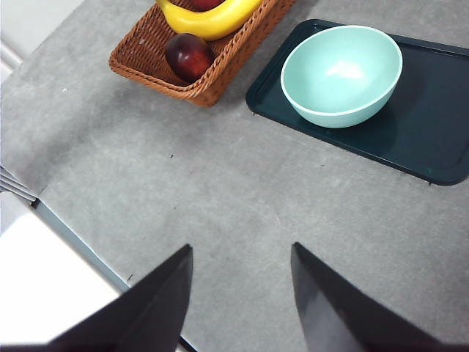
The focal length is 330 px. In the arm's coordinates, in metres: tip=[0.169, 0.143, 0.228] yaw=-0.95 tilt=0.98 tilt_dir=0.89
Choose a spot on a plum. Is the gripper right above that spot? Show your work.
Plum: pixel (189, 58)
Spot straight below the gripper: (326, 329)
Offset right in the image ≈ -0.124 m
Offset up in the image ≈ 0.321 m
Image right, in the arm's axes = (cos(yaw), sin(yaw)) = (cos(-0.95), sin(-0.95)) = (0.582, -0.813)
Image up, in the arm's axes = (-sin(yaw), cos(yaw)) = (0.813, 0.582)
Move = offset right * image right + offset up * image up = -0.124 * (0.582, -0.813) + 0.321 * (0.813, 0.582) = (0.189, 0.288) m
Target = tip + move = (0.169, 0.143) + (0.189, 0.288) = (0.358, 0.431) m
Length of the move = sqrt(0.189^2 + 0.288^2) = 0.344 m
Lined up (within 0.02 m)? 0.344 >= 0.02, so no
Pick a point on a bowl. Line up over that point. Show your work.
Bowl: pixel (342, 73)
Spot straight below the gripper: (326, 329)
Offset right in the image ≈ 0.059 m
Offset up in the image ≈ 0.273 m
Image right, in the arm's axes = (cos(yaw), sin(yaw)) = (cos(-0.95), sin(-0.95)) = (0.582, -0.813)
Image up, in the arm's axes = (-sin(yaw), cos(yaw)) = (0.813, 0.582)
Move = offset right * image right + offset up * image up = 0.059 * (0.582, -0.813) + 0.273 * (0.813, 0.582) = (0.256, 0.111) m
Target = tip + move = (0.169, 0.143) + (0.256, 0.111) = (0.425, 0.254) m
Length of the move = sqrt(0.256^2 + 0.111^2) = 0.279 m
Already lined up (within 0.02 m)? 0.279 >= 0.02, so no
